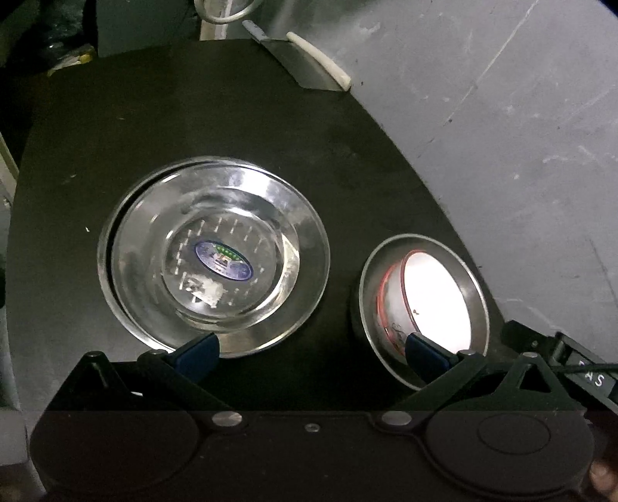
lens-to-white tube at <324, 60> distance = 42.5cm.
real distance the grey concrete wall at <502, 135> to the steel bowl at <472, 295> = 18.1cm.
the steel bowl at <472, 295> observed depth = 22.9cm.
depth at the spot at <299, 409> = 19.4cm.
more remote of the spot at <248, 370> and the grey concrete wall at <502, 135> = The grey concrete wall at <502, 135>.
